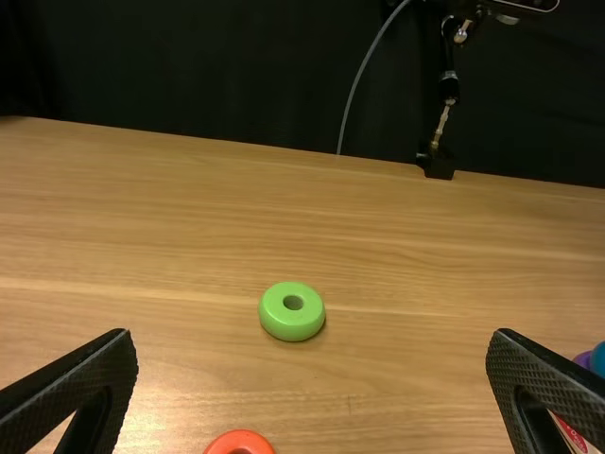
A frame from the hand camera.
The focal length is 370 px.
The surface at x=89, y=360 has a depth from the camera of 2.7 inches.
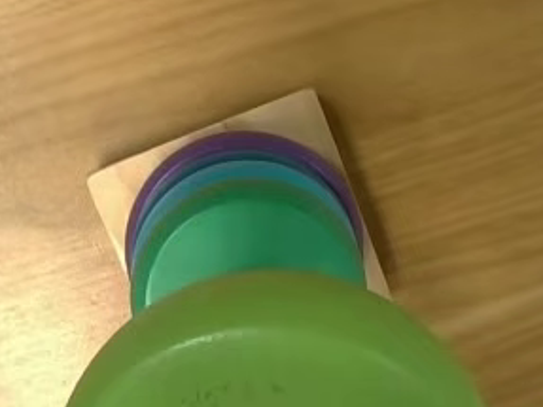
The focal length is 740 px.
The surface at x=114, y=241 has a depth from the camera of 10.1 inches.
